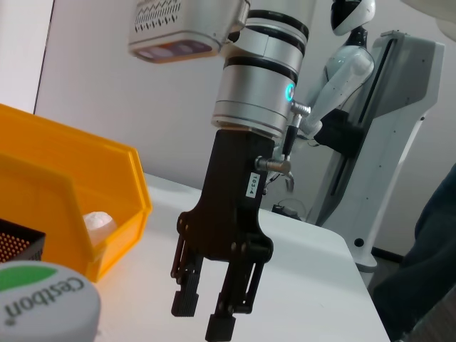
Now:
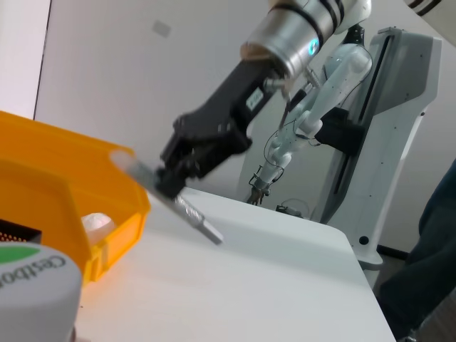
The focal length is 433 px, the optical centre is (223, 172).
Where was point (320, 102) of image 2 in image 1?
[320, 103]
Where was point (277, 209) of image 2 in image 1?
[273, 208]
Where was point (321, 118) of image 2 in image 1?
[321, 119]
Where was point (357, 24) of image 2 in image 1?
[360, 26]
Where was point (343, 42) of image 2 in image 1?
[346, 43]
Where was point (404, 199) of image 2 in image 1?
[400, 202]
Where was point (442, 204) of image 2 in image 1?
[439, 210]
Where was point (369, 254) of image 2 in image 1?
[364, 256]
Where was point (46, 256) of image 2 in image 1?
[64, 277]
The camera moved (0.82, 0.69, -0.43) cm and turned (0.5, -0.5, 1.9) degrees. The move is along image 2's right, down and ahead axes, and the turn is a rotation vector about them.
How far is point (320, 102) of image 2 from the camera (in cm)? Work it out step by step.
Same point in image 1: (320, 103)
Lens distortion: small
Without the rotation = (320, 103) rotated by (-0.5, 0.5, -1.9) degrees = (322, 103)
Disparity in x = 322 - 320 = 2 px, too small to triangulate
Estimated depth ≈ 186.5 cm
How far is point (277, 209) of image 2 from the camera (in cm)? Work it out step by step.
Same point in image 1: (273, 208)
Lens distortion: small
Without the rotation = (273, 208) rotated by (-0.5, 0.5, -1.9) degrees = (278, 210)
Disparity in x = 278 - 277 = 1 px, too small to triangulate
Estimated depth ≈ 226.9 cm
